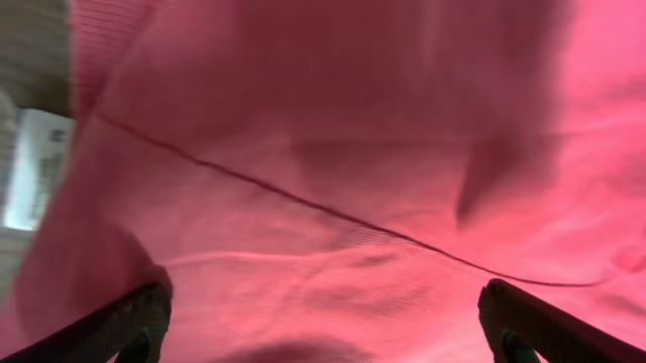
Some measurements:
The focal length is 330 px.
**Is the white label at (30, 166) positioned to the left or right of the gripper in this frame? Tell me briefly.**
Relative to my fingers, the white label at (30, 166) is on my left.

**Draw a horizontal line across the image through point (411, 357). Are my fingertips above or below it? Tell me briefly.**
In the image, the fingertips are above point (411, 357).

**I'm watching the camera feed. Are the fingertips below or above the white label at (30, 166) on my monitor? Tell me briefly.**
The fingertips appear below the white label at (30, 166) in the photo.

